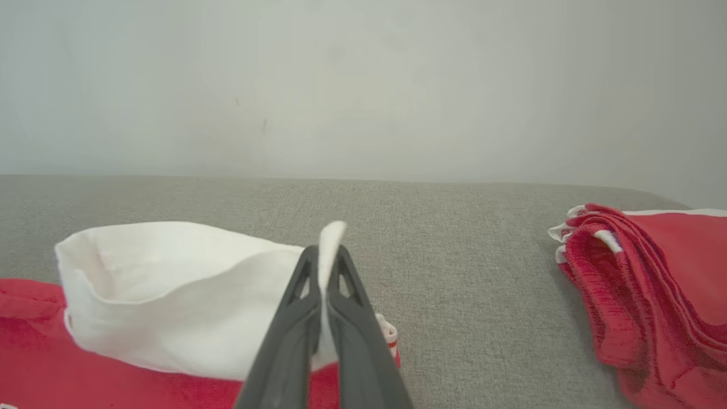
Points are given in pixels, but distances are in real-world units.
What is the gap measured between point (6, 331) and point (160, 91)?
1.219 feet

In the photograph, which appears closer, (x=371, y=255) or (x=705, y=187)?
(x=371, y=255)

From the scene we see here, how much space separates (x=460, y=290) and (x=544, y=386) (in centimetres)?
6.7

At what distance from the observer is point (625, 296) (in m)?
0.182

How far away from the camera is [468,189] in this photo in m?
0.324

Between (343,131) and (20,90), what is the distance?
1.651 feet

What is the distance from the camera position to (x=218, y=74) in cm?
42.8

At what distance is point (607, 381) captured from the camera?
0.176 metres

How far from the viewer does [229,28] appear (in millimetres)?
393

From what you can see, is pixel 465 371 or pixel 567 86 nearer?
pixel 465 371

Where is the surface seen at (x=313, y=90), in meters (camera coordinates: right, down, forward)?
(-0.065, -0.146, 0.432)

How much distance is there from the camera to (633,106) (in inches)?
16.25

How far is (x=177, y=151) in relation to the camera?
1.657 ft

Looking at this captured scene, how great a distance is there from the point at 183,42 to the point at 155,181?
0.207 meters

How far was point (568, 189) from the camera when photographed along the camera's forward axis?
1.099ft

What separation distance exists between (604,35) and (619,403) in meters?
0.365

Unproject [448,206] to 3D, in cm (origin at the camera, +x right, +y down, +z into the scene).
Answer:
(7.3, 0.2, 29.9)

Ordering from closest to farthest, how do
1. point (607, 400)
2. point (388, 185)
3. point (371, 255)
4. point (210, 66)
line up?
point (607, 400), point (371, 255), point (388, 185), point (210, 66)

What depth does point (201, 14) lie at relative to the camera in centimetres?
38.6

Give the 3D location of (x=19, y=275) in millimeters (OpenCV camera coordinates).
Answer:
(-236, 48, 203)

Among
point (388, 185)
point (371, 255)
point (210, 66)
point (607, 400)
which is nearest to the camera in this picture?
point (607, 400)

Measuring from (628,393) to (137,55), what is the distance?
0.571 meters
